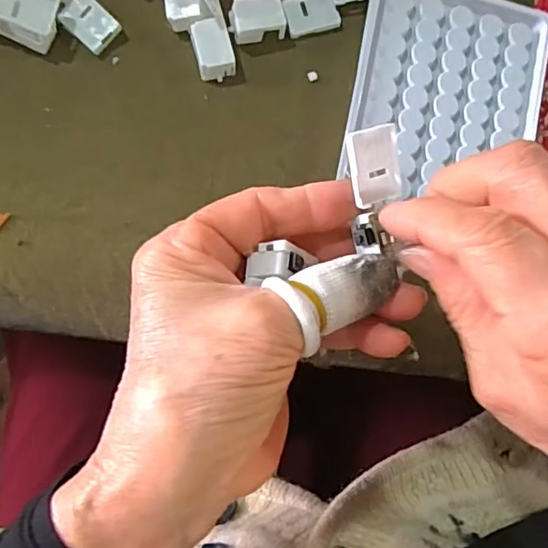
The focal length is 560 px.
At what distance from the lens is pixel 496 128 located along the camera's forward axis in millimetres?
284

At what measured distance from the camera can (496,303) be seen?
160mm

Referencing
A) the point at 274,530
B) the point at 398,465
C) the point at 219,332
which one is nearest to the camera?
the point at 219,332

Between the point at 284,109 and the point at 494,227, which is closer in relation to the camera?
the point at 494,227

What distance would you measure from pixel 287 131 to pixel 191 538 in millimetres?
191

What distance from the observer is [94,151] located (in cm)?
27.8

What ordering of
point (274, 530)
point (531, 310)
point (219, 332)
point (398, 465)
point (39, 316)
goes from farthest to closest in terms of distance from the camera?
point (398, 465)
point (274, 530)
point (39, 316)
point (219, 332)
point (531, 310)

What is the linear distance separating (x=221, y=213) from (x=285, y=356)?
2.25 inches

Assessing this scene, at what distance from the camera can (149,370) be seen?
17.5 centimetres

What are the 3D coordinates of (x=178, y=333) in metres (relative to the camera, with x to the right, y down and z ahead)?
(-0.030, 0.019, 0.178)

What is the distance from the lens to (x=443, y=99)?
0.283 metres

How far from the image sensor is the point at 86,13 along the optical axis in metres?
0.279

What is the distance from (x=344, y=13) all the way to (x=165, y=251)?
177mm

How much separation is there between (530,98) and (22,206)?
25.8 centimetres

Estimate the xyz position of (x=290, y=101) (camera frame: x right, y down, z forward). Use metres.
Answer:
(0.008, -0.087, 0.287)

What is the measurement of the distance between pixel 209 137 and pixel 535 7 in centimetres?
18.5

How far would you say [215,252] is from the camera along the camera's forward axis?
19.8 centimetres

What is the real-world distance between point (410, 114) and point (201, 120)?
0.103 metres

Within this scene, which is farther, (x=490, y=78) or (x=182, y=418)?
(x=490, y=78)

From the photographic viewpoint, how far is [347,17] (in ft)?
0.962

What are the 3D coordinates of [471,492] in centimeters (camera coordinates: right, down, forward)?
(12.4, 13.7, 34.9)

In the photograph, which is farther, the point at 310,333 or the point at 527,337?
the point at 310,333

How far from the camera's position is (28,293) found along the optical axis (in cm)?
26.7
